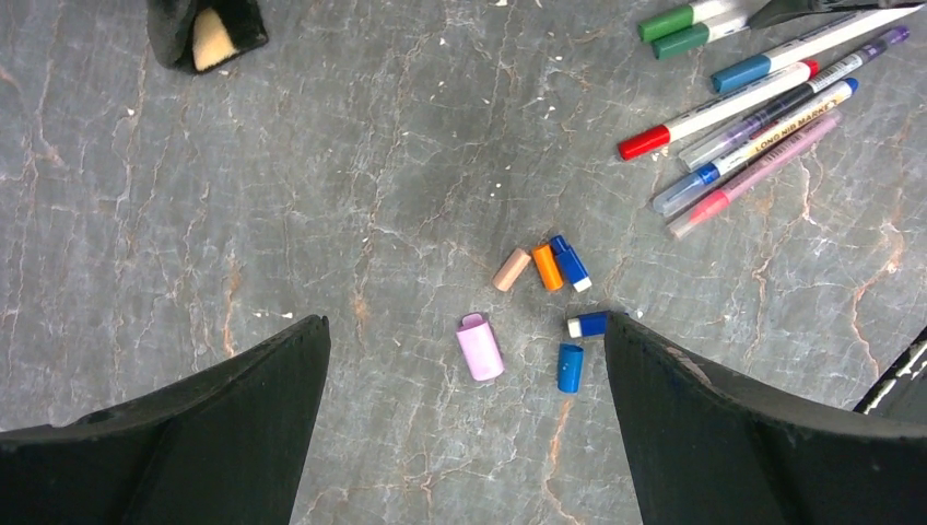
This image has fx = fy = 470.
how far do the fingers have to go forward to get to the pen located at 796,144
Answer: 0.157 meters
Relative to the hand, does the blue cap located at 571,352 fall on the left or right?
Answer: Right
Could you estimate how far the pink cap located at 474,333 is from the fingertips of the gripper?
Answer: 0.178 meters
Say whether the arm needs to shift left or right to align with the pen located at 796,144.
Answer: Right
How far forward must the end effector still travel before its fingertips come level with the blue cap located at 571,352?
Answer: 0.078 meters
